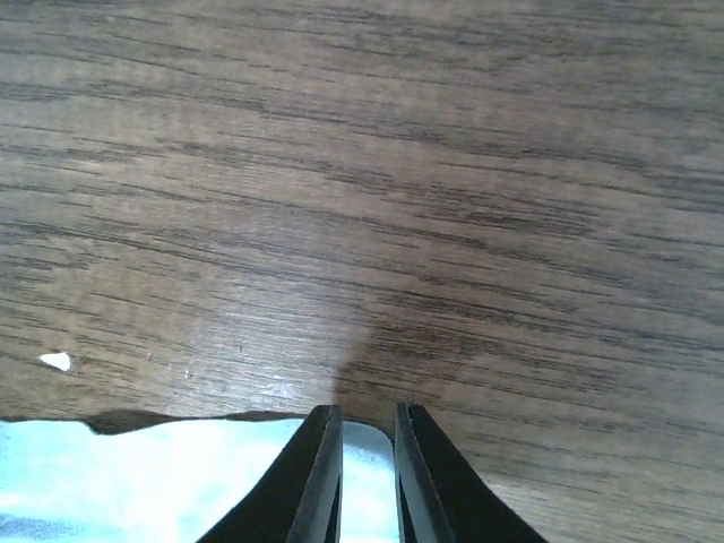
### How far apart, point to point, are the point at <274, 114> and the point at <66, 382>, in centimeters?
~9 cm.

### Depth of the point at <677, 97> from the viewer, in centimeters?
~8 cm.

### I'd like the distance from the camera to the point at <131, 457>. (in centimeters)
~11 cm.

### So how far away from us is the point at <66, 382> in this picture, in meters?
~0.11 m.

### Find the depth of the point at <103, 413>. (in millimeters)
~110 mm.

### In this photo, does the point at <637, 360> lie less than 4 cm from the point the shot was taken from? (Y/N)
N.

